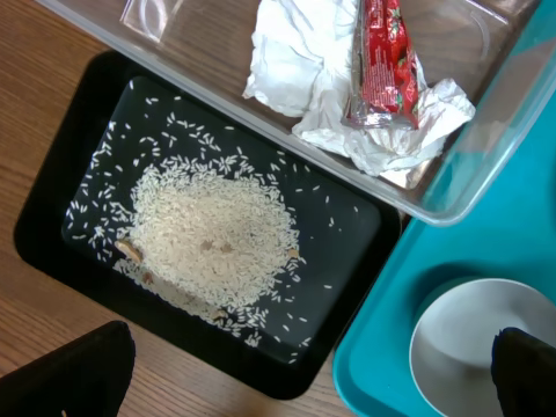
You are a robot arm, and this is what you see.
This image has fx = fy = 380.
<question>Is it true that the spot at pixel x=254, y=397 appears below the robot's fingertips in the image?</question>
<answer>yes</answer>
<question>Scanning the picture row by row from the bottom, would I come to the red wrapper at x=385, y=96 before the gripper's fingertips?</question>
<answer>no</answer>
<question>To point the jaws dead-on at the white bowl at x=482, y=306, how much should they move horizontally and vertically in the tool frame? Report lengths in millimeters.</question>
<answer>144 to the right, 145 down</answer>
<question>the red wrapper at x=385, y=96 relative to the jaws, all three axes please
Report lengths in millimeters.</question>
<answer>48 to the right, 28 up, 194 forward</answer>
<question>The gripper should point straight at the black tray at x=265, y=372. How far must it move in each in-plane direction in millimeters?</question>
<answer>44 to the left, 203 down</answer>
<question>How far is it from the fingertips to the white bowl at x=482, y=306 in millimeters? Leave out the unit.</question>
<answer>274</answer>
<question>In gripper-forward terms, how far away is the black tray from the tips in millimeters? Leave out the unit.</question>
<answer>164</answer>
